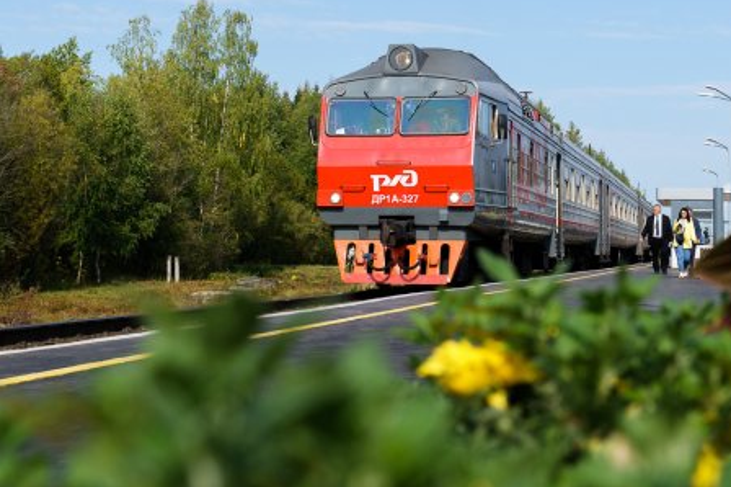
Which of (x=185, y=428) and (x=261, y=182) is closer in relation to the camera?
(x=185, y=428)

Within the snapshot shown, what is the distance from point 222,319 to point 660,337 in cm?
95

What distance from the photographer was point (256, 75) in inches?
2948

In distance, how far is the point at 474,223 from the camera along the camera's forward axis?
68.4ft

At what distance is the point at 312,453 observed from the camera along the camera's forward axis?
3.11 feet

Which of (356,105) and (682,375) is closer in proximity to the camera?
(682,375)

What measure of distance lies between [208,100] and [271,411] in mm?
71824

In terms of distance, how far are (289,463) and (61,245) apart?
5271 cm

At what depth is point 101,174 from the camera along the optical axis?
53.7m

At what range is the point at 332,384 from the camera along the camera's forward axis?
93 cm

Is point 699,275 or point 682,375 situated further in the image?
point 699,275

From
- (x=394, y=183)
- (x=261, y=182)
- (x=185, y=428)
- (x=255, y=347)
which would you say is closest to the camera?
(x=185, y=428)

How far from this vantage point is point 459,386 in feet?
5.58

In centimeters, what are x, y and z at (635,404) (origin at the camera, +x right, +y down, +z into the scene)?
(33, 20, 162)

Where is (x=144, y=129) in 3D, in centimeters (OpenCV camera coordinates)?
(-965, -495, 5739)

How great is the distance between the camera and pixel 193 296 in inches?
1327

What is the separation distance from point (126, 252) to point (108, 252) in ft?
2.64

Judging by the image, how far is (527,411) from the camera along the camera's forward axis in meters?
1.75

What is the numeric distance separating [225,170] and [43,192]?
19.2 metres

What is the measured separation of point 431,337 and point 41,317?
87.9 feet

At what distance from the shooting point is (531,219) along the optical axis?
82.7 ft

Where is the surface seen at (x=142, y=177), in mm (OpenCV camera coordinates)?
(-9508, -2827, 56209)

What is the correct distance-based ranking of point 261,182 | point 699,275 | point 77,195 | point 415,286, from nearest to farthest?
point 699,275
point 415,286
point 77,195
point 261,182
